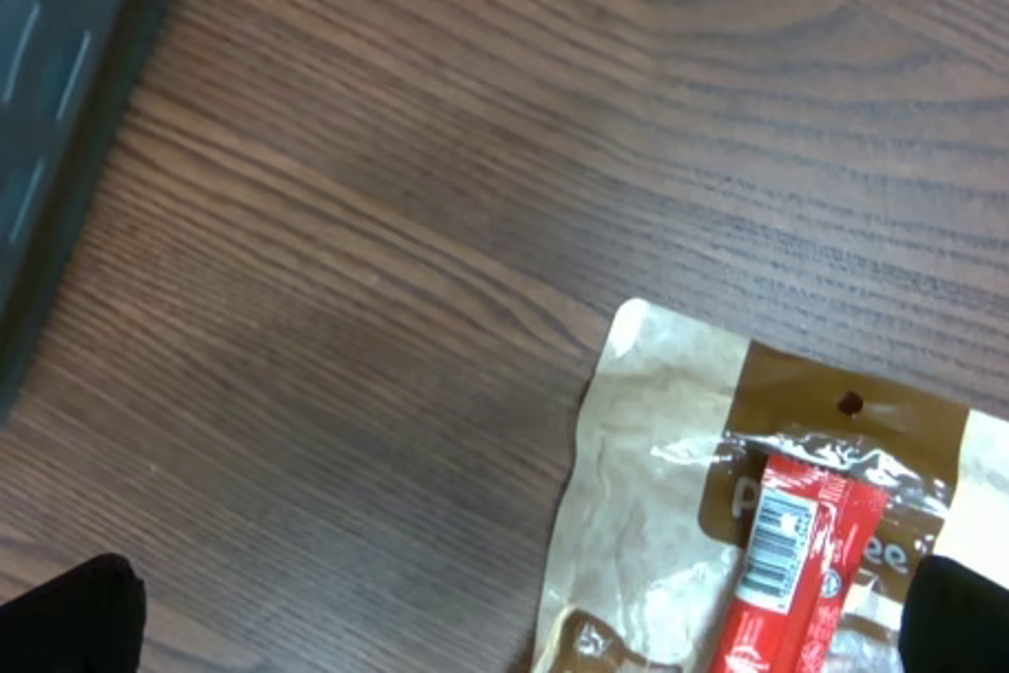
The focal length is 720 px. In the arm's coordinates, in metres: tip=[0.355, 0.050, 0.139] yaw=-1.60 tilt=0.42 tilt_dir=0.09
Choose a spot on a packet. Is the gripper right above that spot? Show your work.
Packet: pixel (702, 404)
Where the gripper would land: (530, 425)
Offset right in the picture ≈ 0.057 m
Offset up in the picture ≈ 0.008 m
Picture right, in the arm's axes = (cos(yaw), sin(yaw)) = (cos(-1.60), sin(-1.60)) = (-0.029, -1.000)
Picture up, in the arm's axes = (-sin(yaw), cos(yaw)) = (1.000, -0.029)
Move = offset right × picture right + offset up × picture up = 0.057 × (-0.029, -1.000) + 0.008 × (1.000, -0.029) = (0.006, -0.057) m
Goal = tip + move = (0.355, 0.050) + (0.006, -0.057) = (0.361, -0.007) m
Length of the move = √(0.006² + (-0.057)²) = 0.057 m
Lined up (within 0.02 m)? 0.057 ≥ 0.02, so no
